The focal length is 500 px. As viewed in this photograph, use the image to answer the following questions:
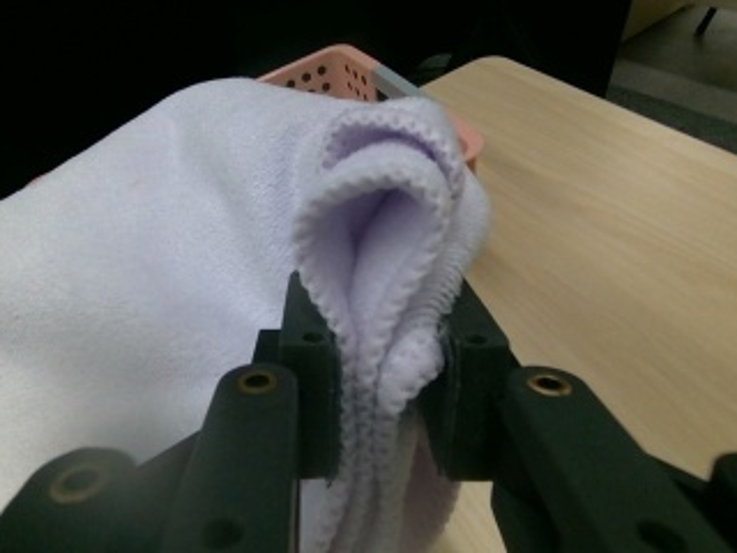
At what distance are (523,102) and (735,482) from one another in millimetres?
452

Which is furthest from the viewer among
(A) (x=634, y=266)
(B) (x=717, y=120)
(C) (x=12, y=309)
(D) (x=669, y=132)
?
(B) (x=717, y=120)

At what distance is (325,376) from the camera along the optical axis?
7.7cm

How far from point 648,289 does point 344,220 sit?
11.07 inches

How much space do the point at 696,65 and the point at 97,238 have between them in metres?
1.857

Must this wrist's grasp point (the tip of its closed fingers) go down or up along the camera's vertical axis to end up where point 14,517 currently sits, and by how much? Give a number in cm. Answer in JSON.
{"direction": "down", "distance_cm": 1.8}

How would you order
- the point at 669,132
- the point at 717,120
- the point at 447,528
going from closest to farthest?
1. the point at 447,528
2. the point at 669,132
3. the point at 717,120

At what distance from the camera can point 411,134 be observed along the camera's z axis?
0.084 meters

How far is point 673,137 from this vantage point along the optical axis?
15.50 inches

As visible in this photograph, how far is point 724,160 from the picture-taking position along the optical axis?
1.210ft

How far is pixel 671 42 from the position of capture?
1669mm

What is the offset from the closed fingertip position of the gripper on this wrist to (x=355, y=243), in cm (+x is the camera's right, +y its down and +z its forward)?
(-0.2, -1.2, -2.2)

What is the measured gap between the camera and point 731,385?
265 millimetres

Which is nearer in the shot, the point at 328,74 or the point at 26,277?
the point at 26,277

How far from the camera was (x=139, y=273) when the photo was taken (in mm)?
164

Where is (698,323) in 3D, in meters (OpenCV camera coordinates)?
(0.181, 0.026, 0.290)

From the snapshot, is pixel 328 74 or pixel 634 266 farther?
pixel 328 74

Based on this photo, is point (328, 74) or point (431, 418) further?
point (328, 74)

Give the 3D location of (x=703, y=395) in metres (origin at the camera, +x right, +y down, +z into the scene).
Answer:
(0.167, 0.060, 0.264)

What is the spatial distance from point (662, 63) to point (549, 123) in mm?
1484

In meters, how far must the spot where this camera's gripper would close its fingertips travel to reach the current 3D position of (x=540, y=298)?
0.233

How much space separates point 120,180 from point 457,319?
150 millimetres

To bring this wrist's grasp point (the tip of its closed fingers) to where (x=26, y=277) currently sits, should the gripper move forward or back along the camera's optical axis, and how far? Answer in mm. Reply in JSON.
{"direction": "forward", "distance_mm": 50}

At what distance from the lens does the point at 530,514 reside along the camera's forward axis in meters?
0.067

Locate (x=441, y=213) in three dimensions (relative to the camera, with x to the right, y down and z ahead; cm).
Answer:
(1.2, -1.0, 8.2)

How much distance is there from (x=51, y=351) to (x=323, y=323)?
0.398ft

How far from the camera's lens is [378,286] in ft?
0.284
